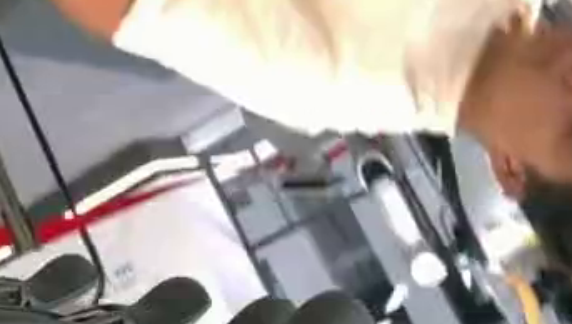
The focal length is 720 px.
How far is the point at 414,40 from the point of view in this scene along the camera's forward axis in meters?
0.788

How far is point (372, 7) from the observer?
0.767 meters

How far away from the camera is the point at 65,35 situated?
2.741 metres

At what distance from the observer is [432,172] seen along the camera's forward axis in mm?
1985

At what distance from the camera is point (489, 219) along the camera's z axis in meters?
1.861

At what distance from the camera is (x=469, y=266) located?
6.466 ft

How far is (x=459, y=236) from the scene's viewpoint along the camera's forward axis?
1943 millimetres
